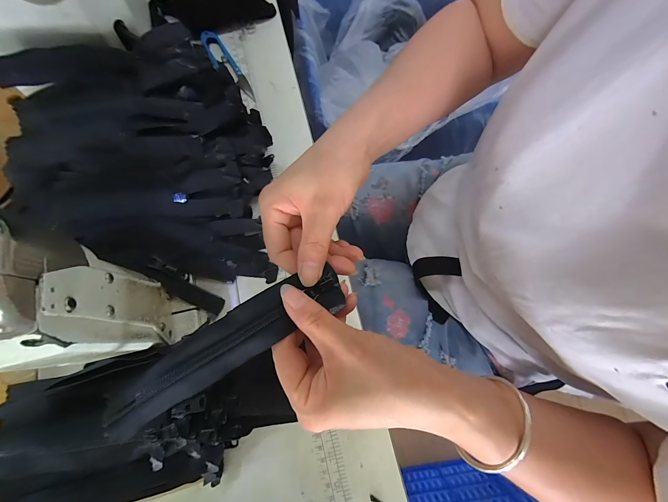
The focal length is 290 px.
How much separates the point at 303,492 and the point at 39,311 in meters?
0.25

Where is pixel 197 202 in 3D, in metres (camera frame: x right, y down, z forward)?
(-0.133, -0.047, 0.277)

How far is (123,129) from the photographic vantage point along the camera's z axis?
253mm

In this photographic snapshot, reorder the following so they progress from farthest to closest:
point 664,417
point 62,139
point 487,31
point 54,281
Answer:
point 487,31
point 62,139
point 664,417
point 54,281

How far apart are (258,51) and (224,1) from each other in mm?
79

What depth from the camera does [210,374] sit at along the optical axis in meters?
0.18

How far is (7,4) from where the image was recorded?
222 millimetres

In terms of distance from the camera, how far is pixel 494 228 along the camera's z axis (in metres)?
0.24

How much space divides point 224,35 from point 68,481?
48.5cm

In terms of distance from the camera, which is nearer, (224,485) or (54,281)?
(54,281)

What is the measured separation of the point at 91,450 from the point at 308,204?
0.25 metres

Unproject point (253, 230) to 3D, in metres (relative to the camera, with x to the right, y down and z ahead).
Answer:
(-0.085, -0.021, 0.298)

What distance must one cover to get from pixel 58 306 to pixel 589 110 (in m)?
0.31

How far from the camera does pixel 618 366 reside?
16.8 centimetres

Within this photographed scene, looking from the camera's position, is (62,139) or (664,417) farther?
(62,139)

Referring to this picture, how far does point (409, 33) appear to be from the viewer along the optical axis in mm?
662

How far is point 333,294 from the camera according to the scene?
0.21 meters

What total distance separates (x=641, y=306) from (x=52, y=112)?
456 millimetres

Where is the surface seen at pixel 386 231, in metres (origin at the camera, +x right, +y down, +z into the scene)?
(0.091, -0.033, 0.491)

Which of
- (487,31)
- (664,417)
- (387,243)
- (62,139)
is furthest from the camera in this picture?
(387,243)

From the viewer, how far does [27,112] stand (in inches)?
10.16

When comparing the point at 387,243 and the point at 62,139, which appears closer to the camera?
the point at 62,139

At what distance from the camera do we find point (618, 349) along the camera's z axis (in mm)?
161
